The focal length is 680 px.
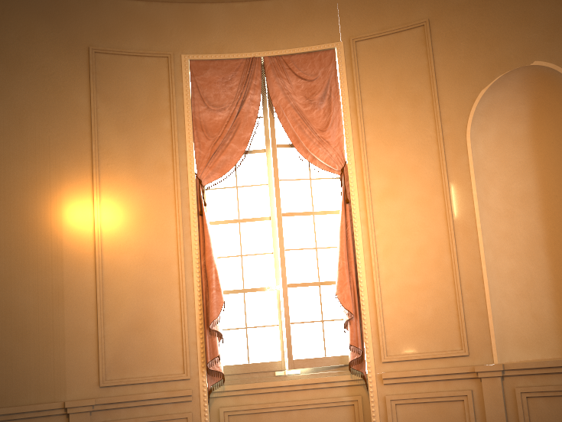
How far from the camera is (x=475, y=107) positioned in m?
5.42

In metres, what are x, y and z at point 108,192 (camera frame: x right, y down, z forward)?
(-1.40, -0.15, 5.65)

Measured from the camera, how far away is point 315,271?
5824mm

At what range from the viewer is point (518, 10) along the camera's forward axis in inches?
209

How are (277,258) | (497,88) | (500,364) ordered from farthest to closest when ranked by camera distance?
(277,258)
(497,88)
(500,364)

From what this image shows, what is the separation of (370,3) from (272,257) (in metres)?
2.39

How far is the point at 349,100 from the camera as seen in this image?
5910mm

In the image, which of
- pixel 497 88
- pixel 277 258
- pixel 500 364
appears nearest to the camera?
pixel 500 364

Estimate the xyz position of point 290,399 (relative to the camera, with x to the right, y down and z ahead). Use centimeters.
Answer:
(8, 159, 567)

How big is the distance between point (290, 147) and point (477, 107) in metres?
1.63

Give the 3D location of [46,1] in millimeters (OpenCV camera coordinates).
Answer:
(-1934, -1729, 5819)

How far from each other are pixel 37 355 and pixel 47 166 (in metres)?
1.48

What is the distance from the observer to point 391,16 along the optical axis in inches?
233

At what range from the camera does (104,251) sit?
553cm

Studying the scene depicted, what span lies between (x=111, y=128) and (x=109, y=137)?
8 centimetres

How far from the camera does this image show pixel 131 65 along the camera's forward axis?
5969 mm

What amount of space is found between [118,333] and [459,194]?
294 cm

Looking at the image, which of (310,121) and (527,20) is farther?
(310,121)

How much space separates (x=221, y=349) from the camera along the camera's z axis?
5.79m

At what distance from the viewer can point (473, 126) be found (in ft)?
17.9

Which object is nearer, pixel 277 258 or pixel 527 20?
pixel 527 20

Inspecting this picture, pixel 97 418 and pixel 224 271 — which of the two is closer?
pixel 97 418

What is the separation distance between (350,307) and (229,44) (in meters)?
2.58
